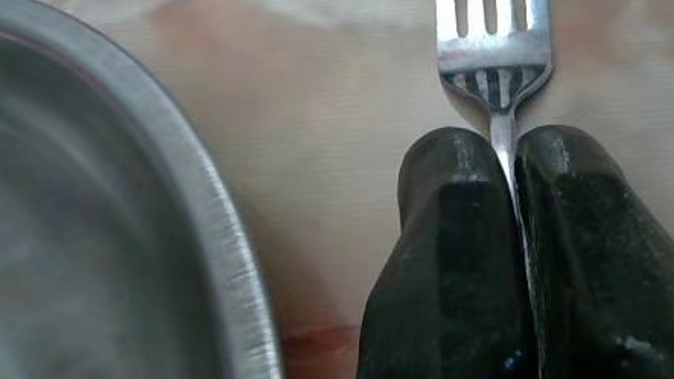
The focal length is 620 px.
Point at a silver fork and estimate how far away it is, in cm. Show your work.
Location: (496, 67)
Endpoints: (437, 47), (551, 37)
Size in pixels = √((551 - 437)² + (47 - 37)²) = 114 px
Actual size ≈ 2.3 cm
Depth = focal length · actual size / size in pixels = 620 · 2.3 / 114 = 12.5 cm
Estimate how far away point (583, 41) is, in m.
0.120
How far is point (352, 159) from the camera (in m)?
0.114
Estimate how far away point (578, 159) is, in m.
0.088
